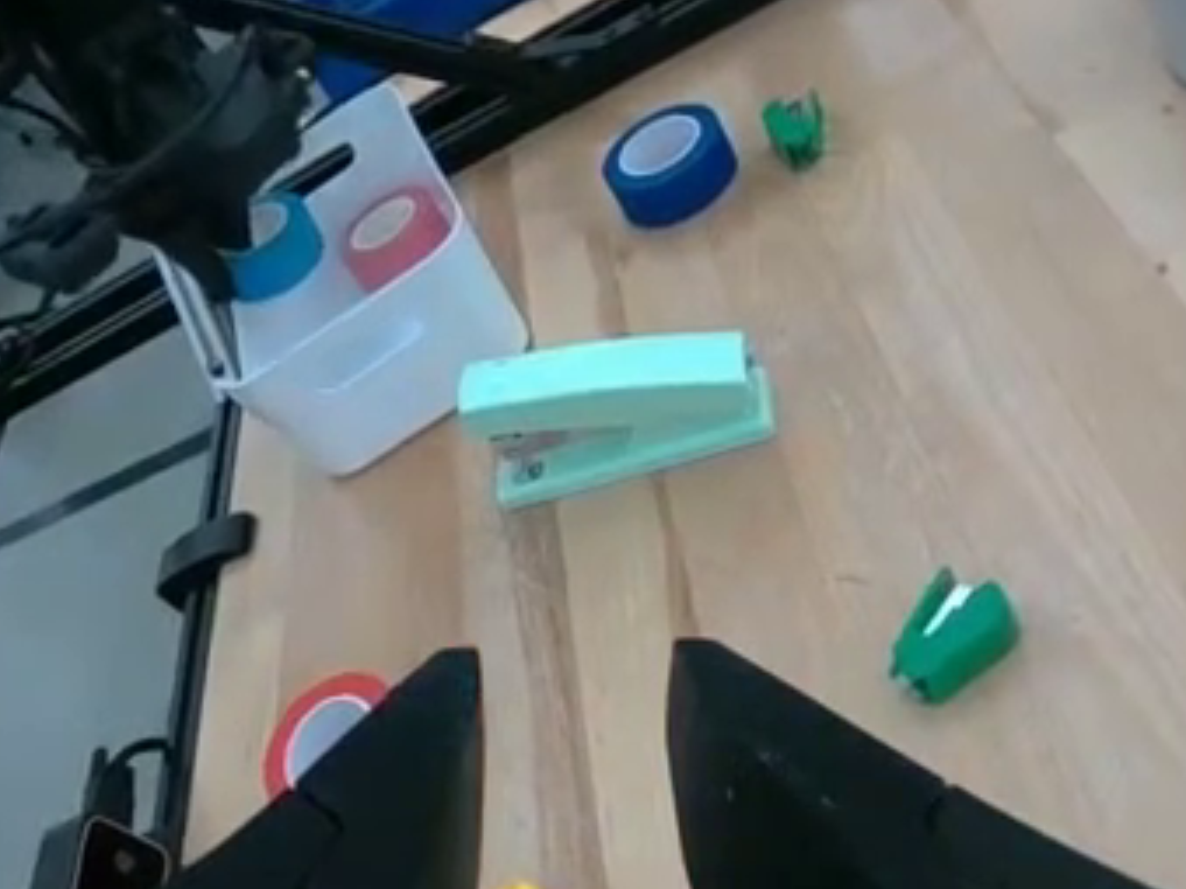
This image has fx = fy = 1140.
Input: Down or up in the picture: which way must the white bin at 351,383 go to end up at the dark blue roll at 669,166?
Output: Up
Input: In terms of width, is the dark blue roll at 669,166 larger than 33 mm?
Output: Yes
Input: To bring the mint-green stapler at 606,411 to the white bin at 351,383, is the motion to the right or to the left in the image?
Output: Left
